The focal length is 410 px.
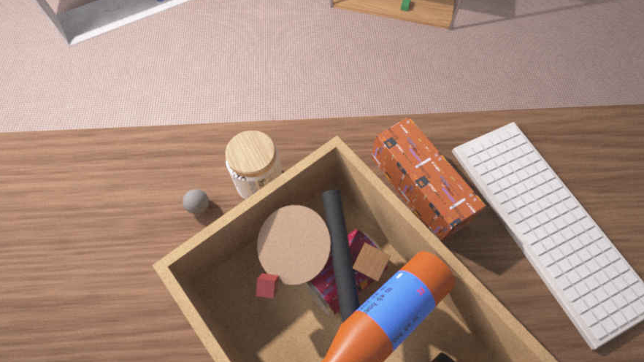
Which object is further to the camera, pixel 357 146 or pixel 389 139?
pixel 357 146

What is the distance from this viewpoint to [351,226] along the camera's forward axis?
2.139 ft

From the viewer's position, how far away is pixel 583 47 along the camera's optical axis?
167.2 centimetres

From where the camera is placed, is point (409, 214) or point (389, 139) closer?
point (409, 214)

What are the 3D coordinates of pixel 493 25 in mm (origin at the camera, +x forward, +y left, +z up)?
(1722, -729, 661)

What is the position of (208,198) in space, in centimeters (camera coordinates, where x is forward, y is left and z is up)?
(65.1, 18.2, -2.9)

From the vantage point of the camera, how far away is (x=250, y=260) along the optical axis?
2.056 ft

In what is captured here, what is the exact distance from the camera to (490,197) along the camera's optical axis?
66.5 centimetres

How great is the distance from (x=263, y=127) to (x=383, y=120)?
219mm

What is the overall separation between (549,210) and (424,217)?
204mm

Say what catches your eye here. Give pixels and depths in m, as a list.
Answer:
- jar [252, 161]: 0.584 m
- coaster [294, 244]: 0.539 m
- ball [196, 201]: 0.631 m
- box [425, 179]: 0.611 m

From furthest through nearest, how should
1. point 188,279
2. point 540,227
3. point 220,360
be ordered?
point 540,227
point 188,279
point 220,360

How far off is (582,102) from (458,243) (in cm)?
125.9

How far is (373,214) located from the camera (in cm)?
62.3

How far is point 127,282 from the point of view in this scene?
24.16 inches

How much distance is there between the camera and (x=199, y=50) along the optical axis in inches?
64.74

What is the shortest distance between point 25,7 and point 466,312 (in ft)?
6.868

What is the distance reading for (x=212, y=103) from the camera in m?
1.533
